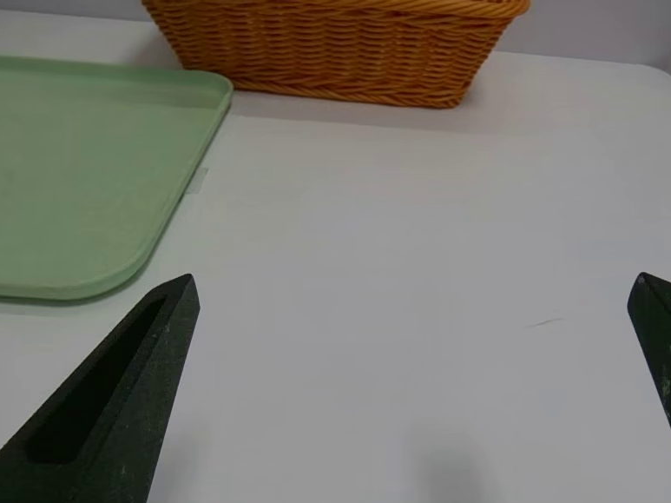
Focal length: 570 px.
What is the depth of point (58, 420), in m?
0.080
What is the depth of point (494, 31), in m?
0.394
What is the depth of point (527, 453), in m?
0.219
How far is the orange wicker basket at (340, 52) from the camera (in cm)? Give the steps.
Physical span ≈ 23.9 cm
Edge pixels: (175, 54), (489, 54)
Span in pixels = 489 - 175 = 314 px
Depth = focal length * physical span / span in pixels = 570 * 23.9 / 314 = 43.4 cm
